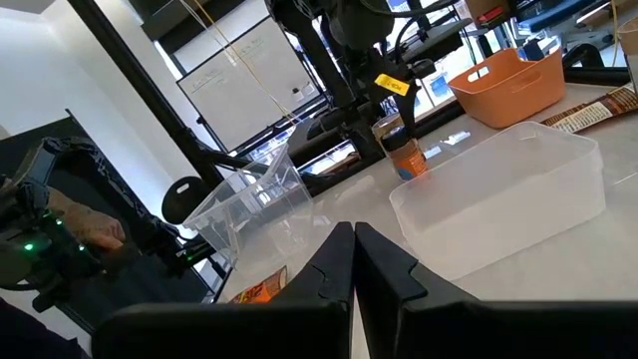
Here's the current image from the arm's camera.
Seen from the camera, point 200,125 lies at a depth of 374.9 centimetres.
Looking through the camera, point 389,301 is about 6.5 centimetres away.
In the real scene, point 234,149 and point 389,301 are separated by 383.9 centimetres, point to point.
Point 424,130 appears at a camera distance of 75.2 centimetres.
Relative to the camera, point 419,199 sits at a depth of 45.5 centimetres.
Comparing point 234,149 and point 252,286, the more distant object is point 234,149.
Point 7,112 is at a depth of 238.4 centimetres.
